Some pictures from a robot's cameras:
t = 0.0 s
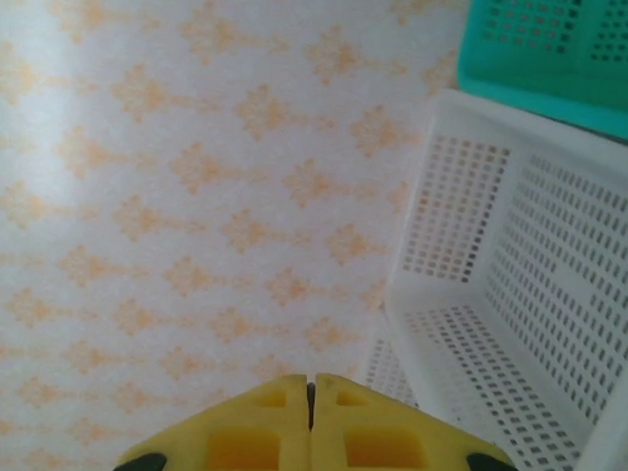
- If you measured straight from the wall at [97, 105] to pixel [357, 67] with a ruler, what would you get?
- 0.266 m
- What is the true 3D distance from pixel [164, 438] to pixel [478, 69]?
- 0.462 m
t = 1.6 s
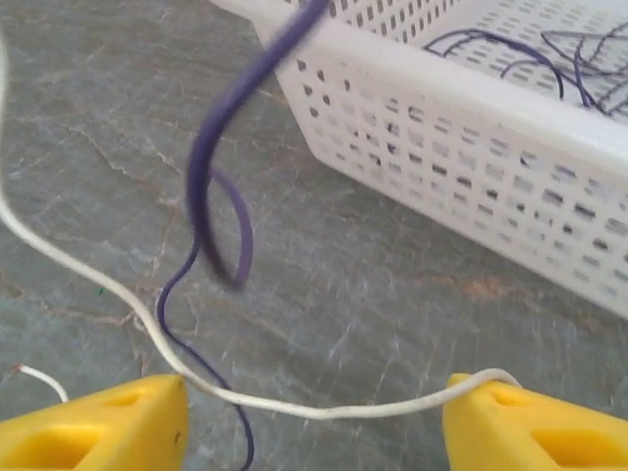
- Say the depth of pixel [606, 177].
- 0.121 m
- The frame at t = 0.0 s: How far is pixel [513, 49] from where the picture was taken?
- 0.447 m
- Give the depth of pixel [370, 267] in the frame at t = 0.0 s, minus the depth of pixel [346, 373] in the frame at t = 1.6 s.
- 0.426 m
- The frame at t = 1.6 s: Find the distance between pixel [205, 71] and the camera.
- 0.326 m
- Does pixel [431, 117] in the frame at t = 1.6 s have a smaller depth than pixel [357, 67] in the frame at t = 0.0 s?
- Yes
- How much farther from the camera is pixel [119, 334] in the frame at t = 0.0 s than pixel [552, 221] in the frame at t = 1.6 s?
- 0.463 m
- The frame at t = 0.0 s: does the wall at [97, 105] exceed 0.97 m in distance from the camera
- No
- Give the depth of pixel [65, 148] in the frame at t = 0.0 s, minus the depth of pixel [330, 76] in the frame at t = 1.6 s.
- 0.322 m
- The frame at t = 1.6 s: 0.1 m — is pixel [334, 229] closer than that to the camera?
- No
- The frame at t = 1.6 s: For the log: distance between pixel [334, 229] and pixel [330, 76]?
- 0.078 m
